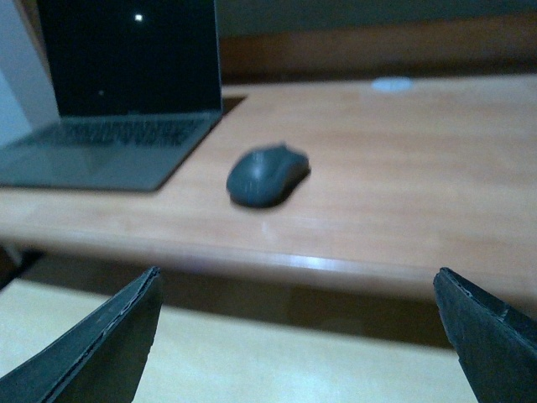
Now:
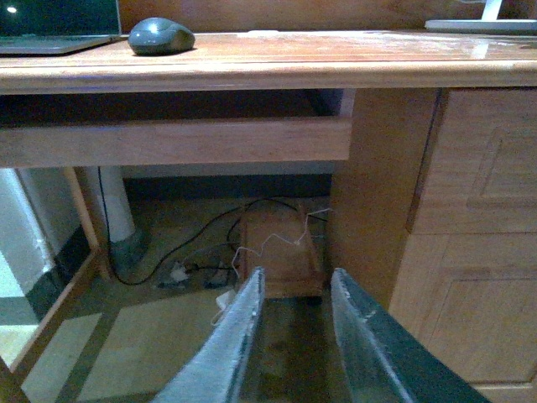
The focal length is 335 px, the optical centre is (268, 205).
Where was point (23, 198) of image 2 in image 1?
hidden
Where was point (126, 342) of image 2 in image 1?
hidden
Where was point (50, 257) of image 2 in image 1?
hidden
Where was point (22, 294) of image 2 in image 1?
hidden
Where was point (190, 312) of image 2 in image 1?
hidden
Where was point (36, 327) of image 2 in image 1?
hidden
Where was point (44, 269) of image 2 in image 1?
hidden
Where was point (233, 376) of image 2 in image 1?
on the gripper
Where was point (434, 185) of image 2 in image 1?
out of view
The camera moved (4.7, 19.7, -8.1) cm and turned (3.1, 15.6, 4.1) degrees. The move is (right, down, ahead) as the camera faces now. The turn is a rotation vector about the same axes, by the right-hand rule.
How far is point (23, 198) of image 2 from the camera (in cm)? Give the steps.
Same point in image 1: hidden, so can't triangulate
Estimated depth ≈ 90.5 cm
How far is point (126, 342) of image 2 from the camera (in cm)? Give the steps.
Same point in image 1: hidden, so can't triangulate
Estimated depth ≈ 94.8 cm
